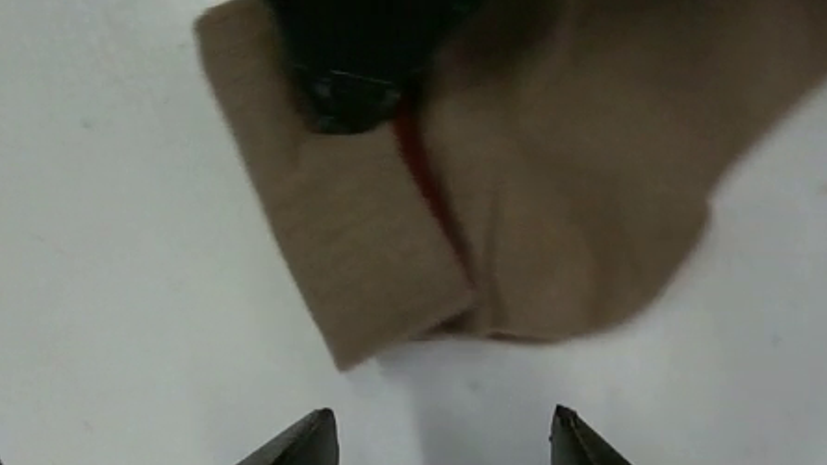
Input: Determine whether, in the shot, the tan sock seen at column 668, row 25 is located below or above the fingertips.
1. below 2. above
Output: 2
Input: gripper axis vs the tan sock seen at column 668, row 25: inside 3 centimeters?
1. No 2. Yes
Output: 1
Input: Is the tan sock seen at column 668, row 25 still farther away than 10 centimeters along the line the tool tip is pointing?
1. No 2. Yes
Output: 1
